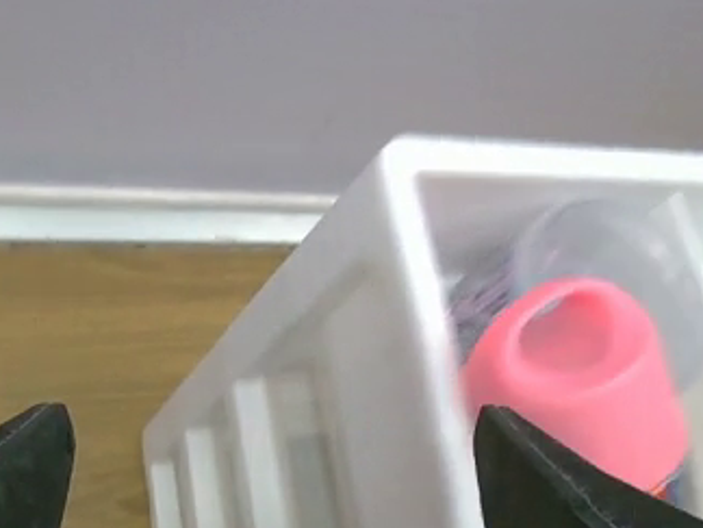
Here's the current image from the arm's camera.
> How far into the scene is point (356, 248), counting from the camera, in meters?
0.211 m
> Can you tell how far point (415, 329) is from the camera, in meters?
0.190 m
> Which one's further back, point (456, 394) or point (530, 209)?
point (530, 209)
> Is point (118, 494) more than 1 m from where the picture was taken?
no
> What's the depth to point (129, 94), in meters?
0.414 m
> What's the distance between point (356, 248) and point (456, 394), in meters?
0.047 m
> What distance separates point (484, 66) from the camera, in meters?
0.444 m
